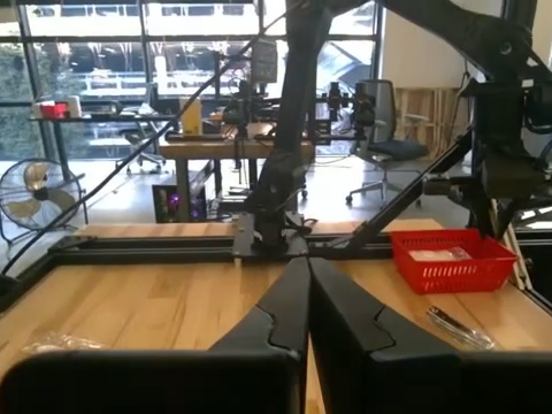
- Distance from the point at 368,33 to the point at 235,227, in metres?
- 3.750 metres
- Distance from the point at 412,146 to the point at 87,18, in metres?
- 3.591 metres
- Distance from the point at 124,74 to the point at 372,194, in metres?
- 2.893 metres
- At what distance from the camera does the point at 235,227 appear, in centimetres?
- 76.2 centimetres
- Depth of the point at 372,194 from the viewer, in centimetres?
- 358.5 centimetres
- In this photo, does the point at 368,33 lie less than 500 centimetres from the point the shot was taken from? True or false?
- True
